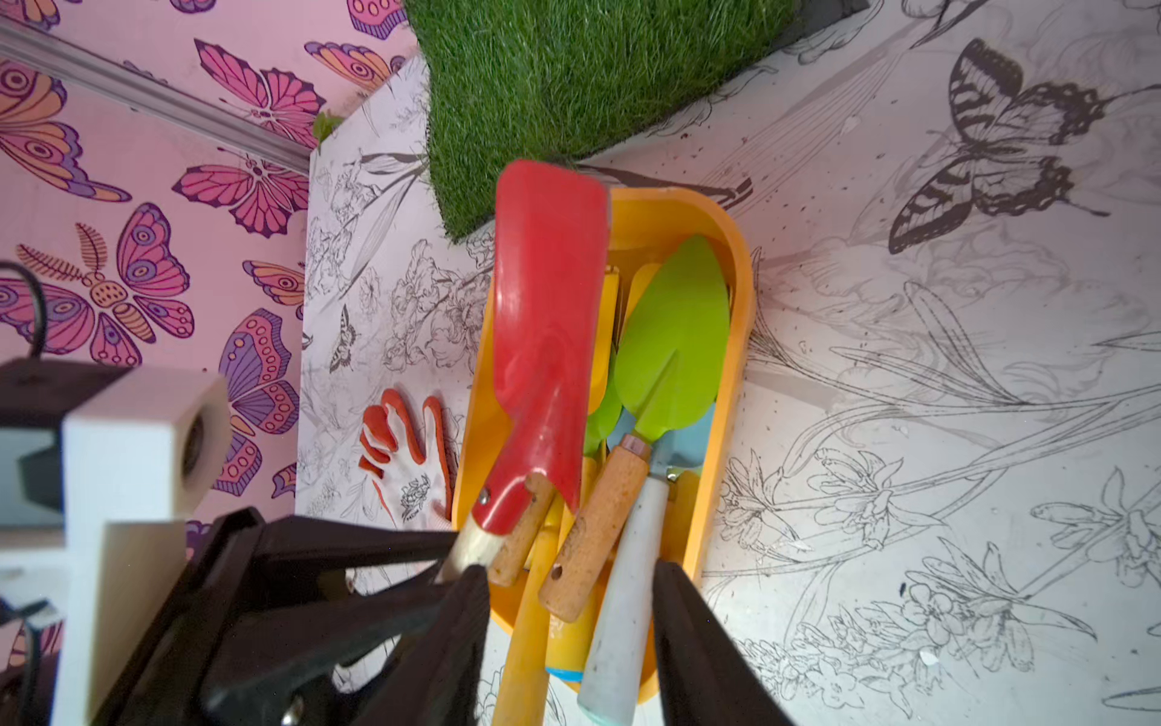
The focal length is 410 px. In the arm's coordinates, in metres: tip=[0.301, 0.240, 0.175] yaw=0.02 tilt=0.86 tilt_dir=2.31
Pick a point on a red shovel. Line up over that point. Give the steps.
Red shovel: at (550, 202)
Where the gripper would land: (757, 491)
Gap right in the image ≈ -0.015 m
Gap up in the image ≈ 0.096 m
Image right, in the arm's axes = (cos(yaw), sin(yaw)) = (cos(0.02), sin(0.02)) = (1.000, 0.020)
Image up, in the arm's axes = (-sin(yaw), cos(yaw)) = (-0.020, 1.000)
Move = gap right × image right + gap up × image up = -0.015 × (1.000, 0.020) + 0.096 × (-0.020, 1.000) = (-0.017, 0.096) m
Goal = tip + move = (0.301, 0.240) + (-0.017, 0.096) = (0.284, 0.336) m
Length of the move = √((-0.017)² + 0.096²) = 0.097 m
Lined up before moving (within 0.02 m)? 0.097 ≥ 0.02, so no
